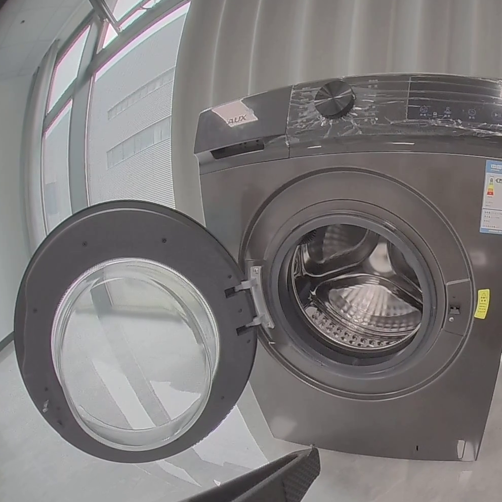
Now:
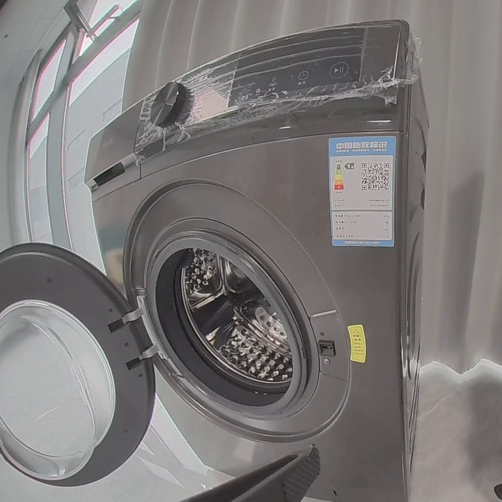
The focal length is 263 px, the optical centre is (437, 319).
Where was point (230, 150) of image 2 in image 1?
[403, 151]
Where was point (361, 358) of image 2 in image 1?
[482, 315]
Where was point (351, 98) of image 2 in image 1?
out of view
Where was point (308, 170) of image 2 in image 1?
[469, 178]
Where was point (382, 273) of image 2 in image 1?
out of view
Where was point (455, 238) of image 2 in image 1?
hidden
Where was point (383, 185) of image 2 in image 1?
out of view
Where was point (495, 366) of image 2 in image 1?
out of view
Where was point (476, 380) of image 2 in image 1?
out of view
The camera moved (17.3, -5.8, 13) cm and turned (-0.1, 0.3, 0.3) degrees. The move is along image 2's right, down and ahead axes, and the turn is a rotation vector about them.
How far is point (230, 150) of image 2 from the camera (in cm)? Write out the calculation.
Match in image 1: (403, 151)
Lens distortion: too large to triangulate
Depth by eye ≈ 20.9 cm
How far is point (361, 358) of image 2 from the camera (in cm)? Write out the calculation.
Match in image 1: (482, 315)
Lens distortion: small
Corrected for the turn = (482, 315) rotated by (0.1, -0.3, -0.3) degrees = (481, 314)
Shift in x = 481 - 361 = 120 px
Pixels from centre = 481 - 437 = 44 px
Depth = (focal length * move right - pixels from centre * move ahead) / shift = (263 * 17.3 - 44 * 13) / 120 = (4549.9 - 572) / 120 = 3977.9 / 120 = 33.1 cm
